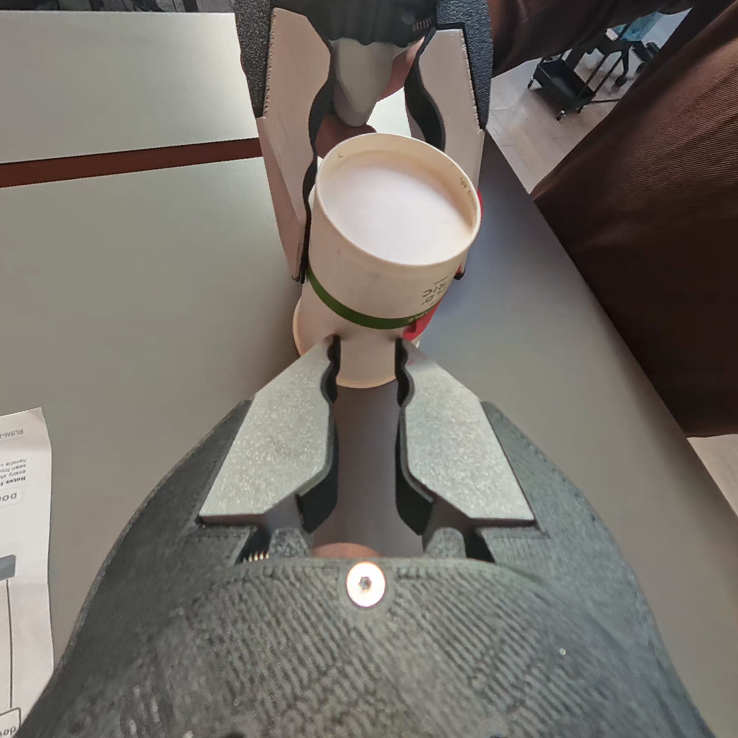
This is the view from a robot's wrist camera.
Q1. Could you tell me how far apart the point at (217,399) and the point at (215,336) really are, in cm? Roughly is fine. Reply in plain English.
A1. The estimated distance from the point at (215,336) to the point at (217,399) is 4 cm.

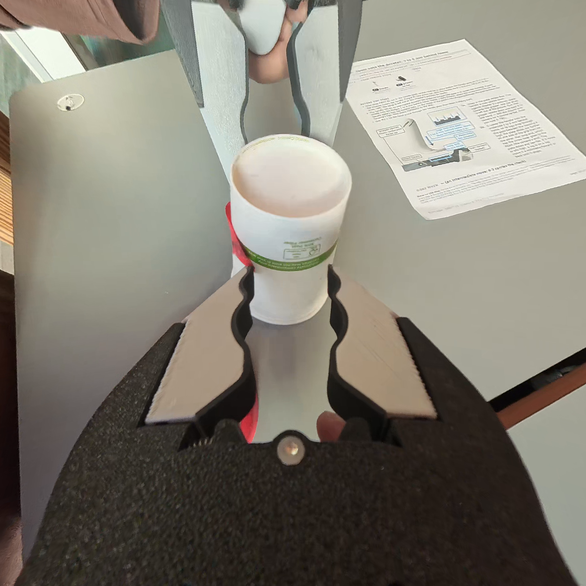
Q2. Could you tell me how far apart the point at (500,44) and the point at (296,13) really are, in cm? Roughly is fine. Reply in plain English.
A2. The estimated distance from the point at (296,13) to the point at (500,44) is 42 cm.

